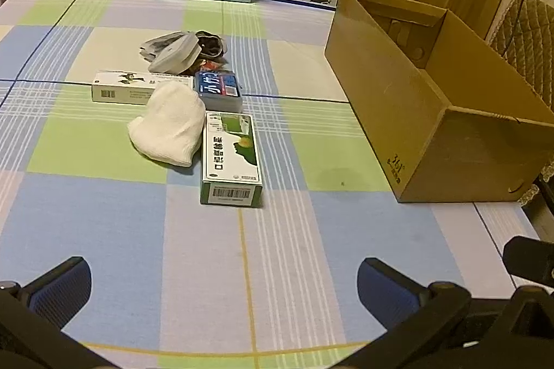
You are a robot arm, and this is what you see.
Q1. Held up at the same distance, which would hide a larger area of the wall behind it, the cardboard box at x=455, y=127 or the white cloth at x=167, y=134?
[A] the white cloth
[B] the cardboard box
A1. [B]

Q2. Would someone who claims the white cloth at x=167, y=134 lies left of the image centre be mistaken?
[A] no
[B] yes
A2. [A]

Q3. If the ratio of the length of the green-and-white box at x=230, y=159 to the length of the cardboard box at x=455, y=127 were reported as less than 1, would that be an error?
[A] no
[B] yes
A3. [A]

